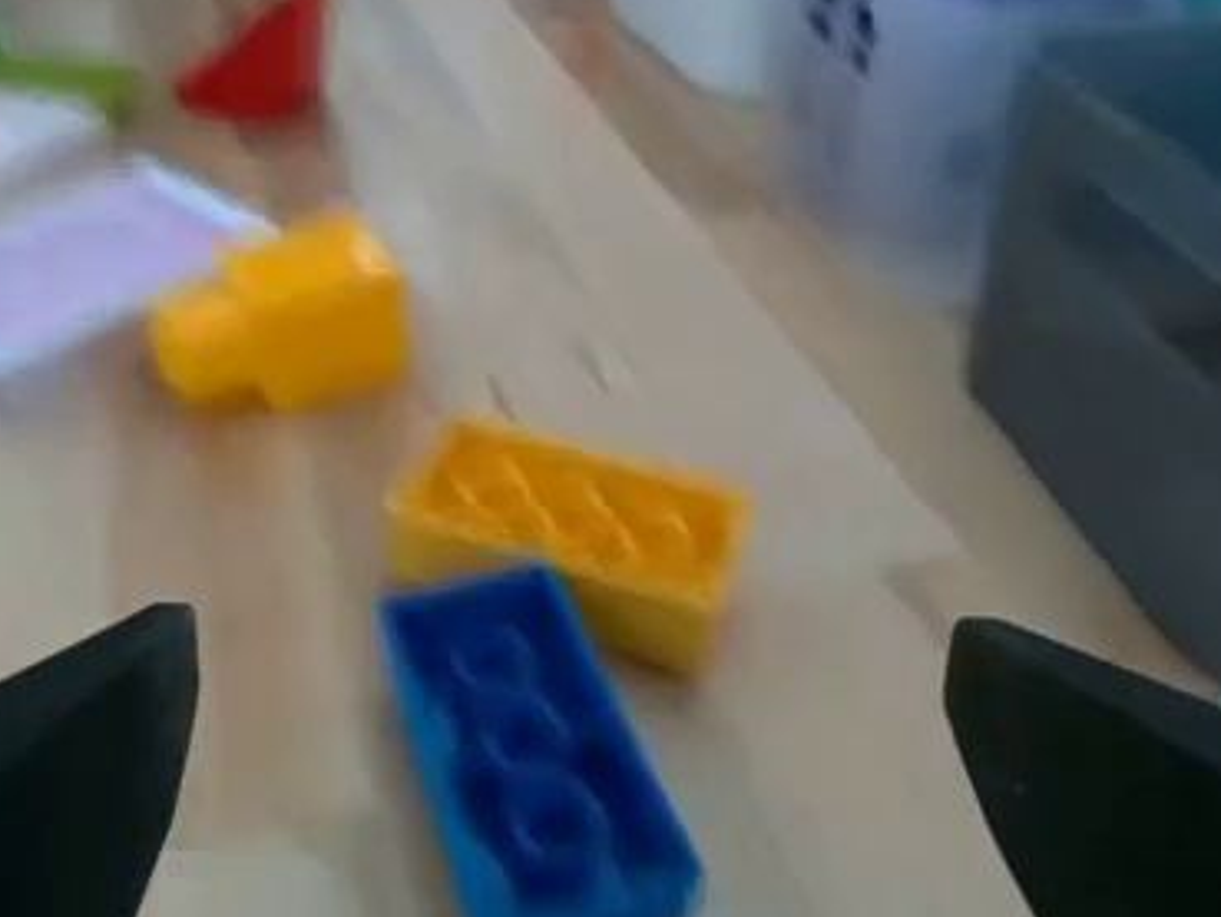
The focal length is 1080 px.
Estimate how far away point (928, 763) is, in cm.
18.8
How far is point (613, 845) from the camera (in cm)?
15.6
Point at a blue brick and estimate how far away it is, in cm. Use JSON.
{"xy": [577, 865], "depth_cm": 14.9}
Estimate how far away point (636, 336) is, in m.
0.29
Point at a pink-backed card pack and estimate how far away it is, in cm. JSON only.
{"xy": [8, 296], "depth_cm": 27.2}
